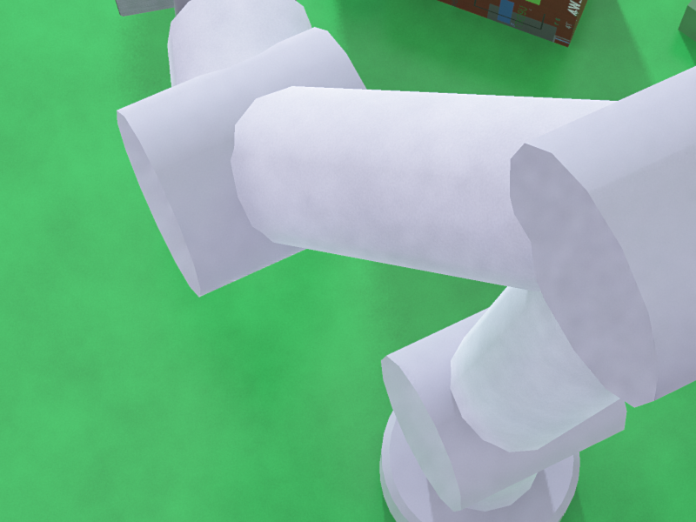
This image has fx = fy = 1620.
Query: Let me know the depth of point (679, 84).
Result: 452 millimeters
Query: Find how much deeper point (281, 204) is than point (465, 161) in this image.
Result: 85 millimeters
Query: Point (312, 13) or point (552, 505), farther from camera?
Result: point (312, 13)
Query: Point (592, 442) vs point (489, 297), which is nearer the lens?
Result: point (592, 442)
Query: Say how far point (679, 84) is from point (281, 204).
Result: 185 millimeters
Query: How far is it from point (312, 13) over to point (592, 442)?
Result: 373 millimeters
